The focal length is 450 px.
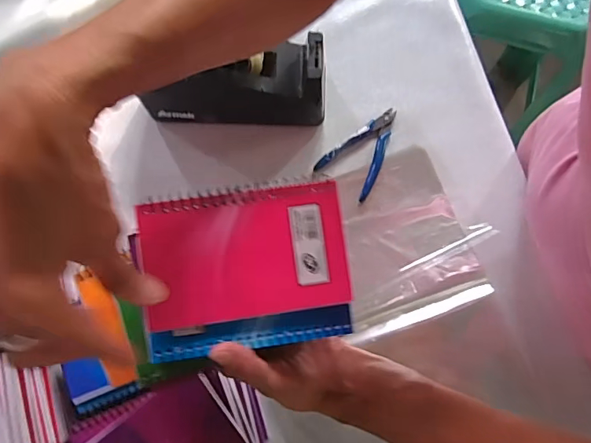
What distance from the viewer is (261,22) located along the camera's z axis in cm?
26.5

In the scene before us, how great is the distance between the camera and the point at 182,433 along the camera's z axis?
369 mm

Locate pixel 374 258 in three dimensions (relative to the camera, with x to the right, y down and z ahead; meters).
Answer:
(0.087, 0.041, 0.496)

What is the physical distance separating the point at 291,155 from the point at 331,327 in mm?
289

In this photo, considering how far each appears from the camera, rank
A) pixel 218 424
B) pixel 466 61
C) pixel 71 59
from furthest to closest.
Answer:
pixel 466 61
pixel 218 424
pixel 71 59

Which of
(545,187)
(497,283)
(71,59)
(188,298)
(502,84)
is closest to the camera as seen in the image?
(71,59)

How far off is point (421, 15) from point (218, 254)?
1.453 ft

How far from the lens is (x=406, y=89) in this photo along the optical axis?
0.55 meters

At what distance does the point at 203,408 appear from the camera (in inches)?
14.59

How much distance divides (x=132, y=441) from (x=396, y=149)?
39.9 cm

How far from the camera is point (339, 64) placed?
560mm

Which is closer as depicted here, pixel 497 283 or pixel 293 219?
pixel 293 219

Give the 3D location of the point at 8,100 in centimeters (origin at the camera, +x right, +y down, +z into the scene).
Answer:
(-10.5, -4.5, 16.6)

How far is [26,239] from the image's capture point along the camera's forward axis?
6.99 inches

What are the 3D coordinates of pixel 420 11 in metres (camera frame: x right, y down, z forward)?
(0.155, -0.262, 0.565)

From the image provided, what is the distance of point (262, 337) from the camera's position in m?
0.29

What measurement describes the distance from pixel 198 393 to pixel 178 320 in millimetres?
123

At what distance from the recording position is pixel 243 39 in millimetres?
263

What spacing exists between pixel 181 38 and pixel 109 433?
31.9cm

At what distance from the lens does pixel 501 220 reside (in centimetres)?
50.0

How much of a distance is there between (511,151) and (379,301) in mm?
237

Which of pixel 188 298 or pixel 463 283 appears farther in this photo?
pixel 463 283

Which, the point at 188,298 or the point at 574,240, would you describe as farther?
the point at 574,240
